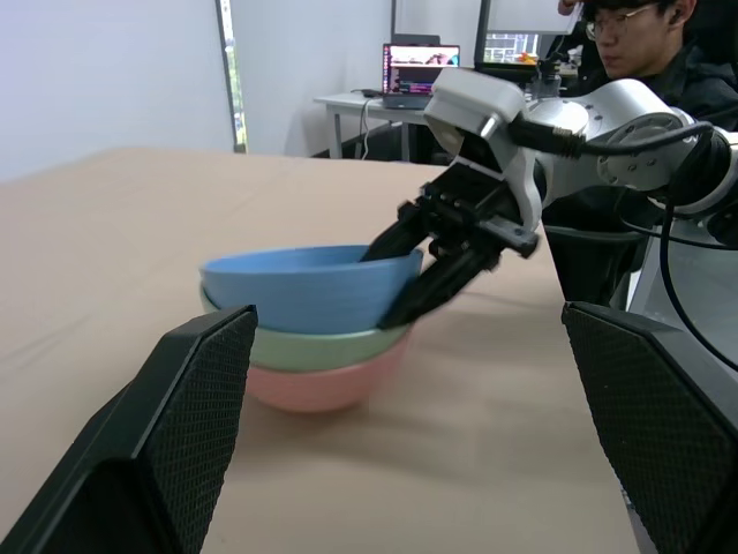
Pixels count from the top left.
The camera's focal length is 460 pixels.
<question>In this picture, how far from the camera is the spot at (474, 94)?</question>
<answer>21.7 cm</answer>
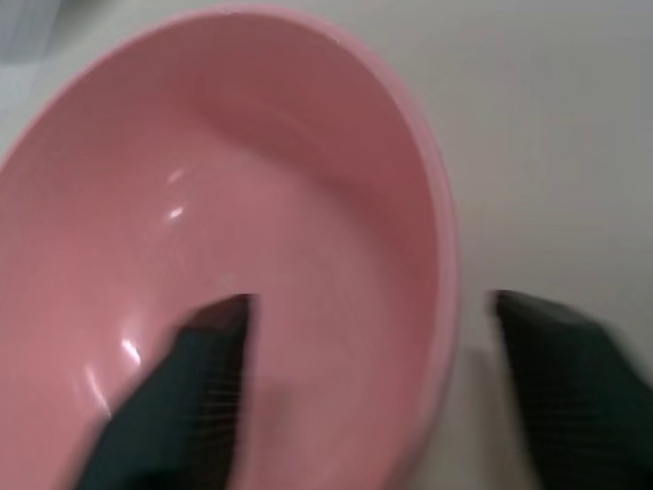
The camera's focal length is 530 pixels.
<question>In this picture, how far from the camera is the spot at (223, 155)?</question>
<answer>16.2 cm</answer>
